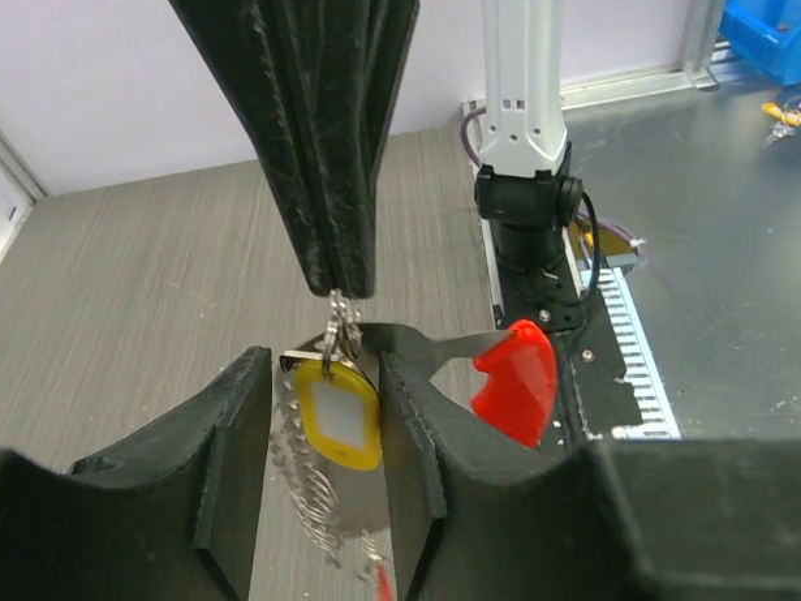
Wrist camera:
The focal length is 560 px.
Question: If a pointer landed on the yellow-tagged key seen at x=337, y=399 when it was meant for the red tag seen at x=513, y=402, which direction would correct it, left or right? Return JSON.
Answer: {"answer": "right"}

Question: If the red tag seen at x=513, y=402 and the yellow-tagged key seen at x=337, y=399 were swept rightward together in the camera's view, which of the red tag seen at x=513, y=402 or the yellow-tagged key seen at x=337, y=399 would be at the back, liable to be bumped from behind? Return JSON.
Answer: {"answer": "the yellow-tagged key"}

